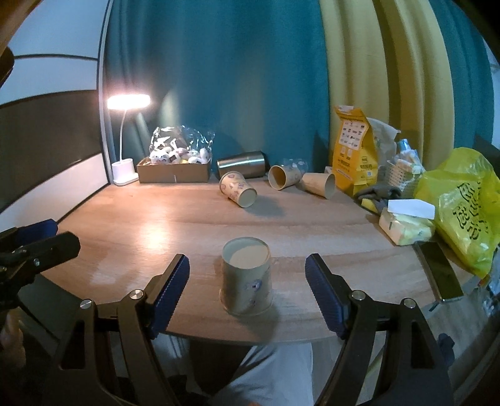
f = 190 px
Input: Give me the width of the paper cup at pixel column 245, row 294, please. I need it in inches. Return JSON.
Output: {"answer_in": 2.0}
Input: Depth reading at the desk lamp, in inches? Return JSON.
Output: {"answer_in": 23.4}
